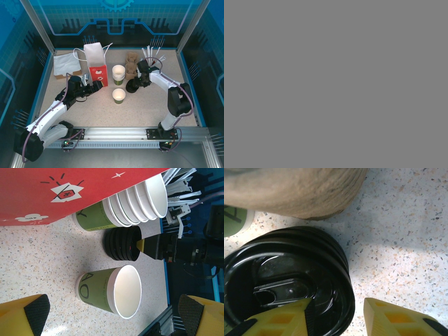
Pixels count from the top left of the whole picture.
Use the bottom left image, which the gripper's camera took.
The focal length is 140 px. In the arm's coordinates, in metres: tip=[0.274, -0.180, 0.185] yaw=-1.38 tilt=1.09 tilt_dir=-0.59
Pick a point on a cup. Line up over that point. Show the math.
Cup: pixel (112, 291)
Going straight down, the gripper lands at: (18, 290)
Error right in the image ≈ 0.086 m
Error up in the image ≈ 0.000 m
Image right, in the arm's axes = (cos(yaw), sin(yaw)) = (cos(-1.38), sin(-1.38)) = (0.190, -0.982)
Image up, in the arm's axes = (-sin(yaw), cos(yaw)) = (0.982, 0.190)
Move = error right × image right + error up × image up = 0.086 × (0.190, -0.982) + 0.000 × (0.982, 0.190) = (0.016, -0.084) m
New position = tip + move = (0.274, -0.180) + (0.016, -0.084) = (0.290, -0.264) m
Length of the move = √(0.016² + (-0.084)²) = 0.086 m
Lined up before the move (within 0.02 m)? 0.086 ≥ 0.02, so no
